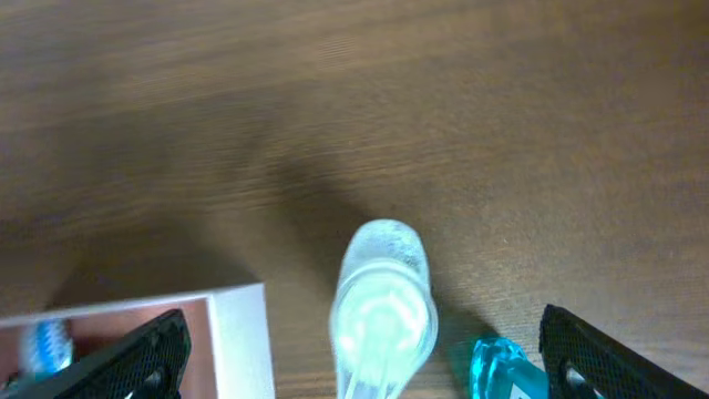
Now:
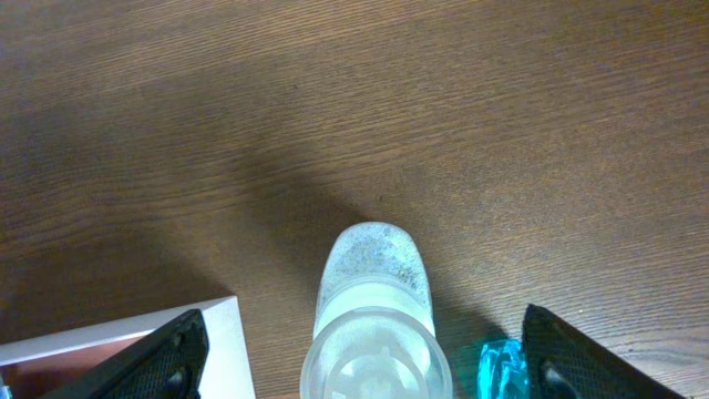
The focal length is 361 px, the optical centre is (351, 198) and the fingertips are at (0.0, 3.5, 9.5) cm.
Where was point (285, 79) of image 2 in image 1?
[318, 100]
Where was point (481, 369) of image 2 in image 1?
[473, 364]
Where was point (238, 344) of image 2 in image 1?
[261, 326]
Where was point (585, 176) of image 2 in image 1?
[575, 199]
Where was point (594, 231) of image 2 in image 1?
[581, 247]
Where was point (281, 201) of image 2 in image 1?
[308, 203]
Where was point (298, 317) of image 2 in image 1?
[315, 305]
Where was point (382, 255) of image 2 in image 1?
[393, 245]
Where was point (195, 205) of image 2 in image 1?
[233, 203]
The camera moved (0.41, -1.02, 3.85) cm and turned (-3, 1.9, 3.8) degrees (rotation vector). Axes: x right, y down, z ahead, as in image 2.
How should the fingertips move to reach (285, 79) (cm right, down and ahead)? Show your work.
In image 1: (318, 100)
Lens distortion: small
Without the rotation = (318, 100) rotated by (3, -1.9, -3.8) degrees = (298, 82)
Disparity in x = 298 − 285 = 13 px
Pixels from centre = 298 − 351 = -53 px
Depth = (focal length × move right − pixels from centre × move ahead) / disparity = (361 × 0.41 − (-53) × 3.85) / 13 = (148.01 − (-204.05)) / 13 = 352.06 / 13 = 27.1 cm
Right of the camera = (x − centre x) × depth / focal length = (285 − 351) × 27.1 / 361 = -5.0 cm
Down from the camera = (y − centre y) × depth / focal length = (79 − 198) × 27.1 / 361 = -8.9 cm
From the fingertips = (right, down, depth) − fingertips = (-5.0, -8.9, 27.1) − (0.0, 3.5, 9.5) = (-5.0, -12.4, 17.6) cm
Between the fingers? no
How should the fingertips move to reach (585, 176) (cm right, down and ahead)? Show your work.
In image 1: (575, 199)
Lens distortion: small
Without the rotation = (575, 199) rotated by (3, -1.9, -3.8) degrees = (558, 166)
Disparity in x = 558 − 585 = -27 px
Pixels from centre = 558 − 351 = 207 px
Depth = (focal length × move right − pixels from centre × move ahead) / disparity = (361 × 0.41 − 207 × 3.85) / (-27) = (148.01 − 796.95) / (-27) = -648.94 / (-27) = 24.0 cm
Right of the camera = (x − centre x) × depth / focal length = (585 − 351) × 24.0 / 361 = 15.6 cm
Down from the camera = (y − centre y) × depth / focal length = (176 − 198) × 24.0 / 361 = -1.5 cm
From the fingertips = (right, down, depth) − fingertips = (15.6, -1.5, 24.0) − (0.0, 3.5, 9.5) = (15.6, -5.0, 14.5) cm
Between the fingers? no
